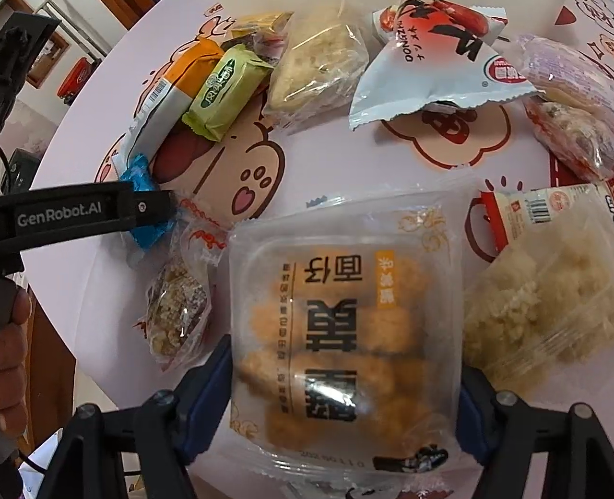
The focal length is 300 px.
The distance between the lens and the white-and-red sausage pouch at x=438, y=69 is 3.9 inches.
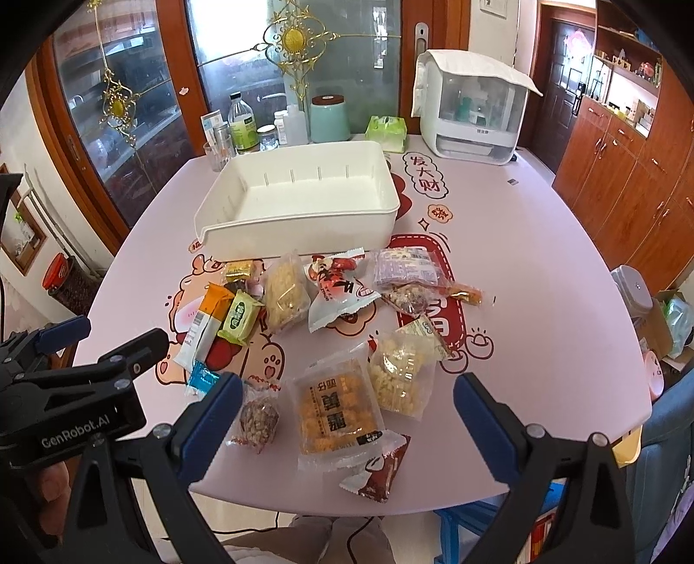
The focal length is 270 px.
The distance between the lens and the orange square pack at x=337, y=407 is 9.6 inches.
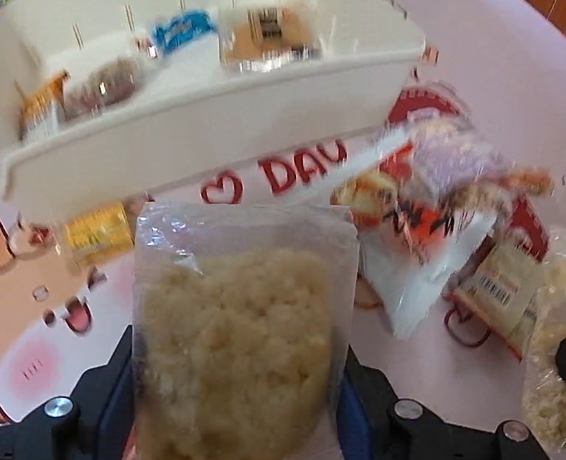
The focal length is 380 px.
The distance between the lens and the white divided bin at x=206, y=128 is 8.7 inches.
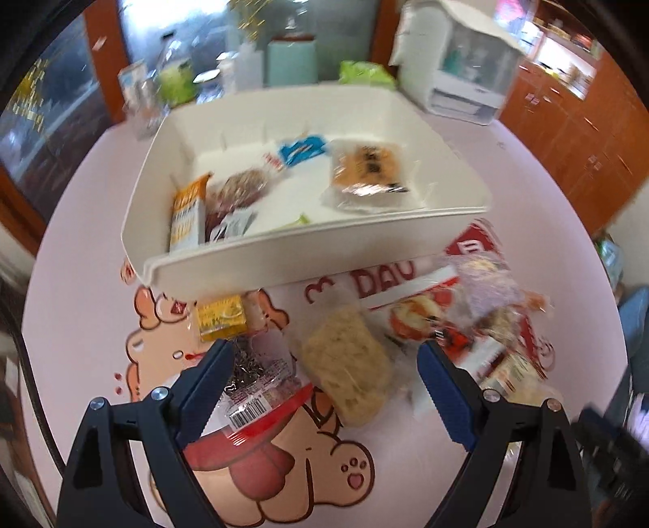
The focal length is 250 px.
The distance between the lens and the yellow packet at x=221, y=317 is 7.4 inches.
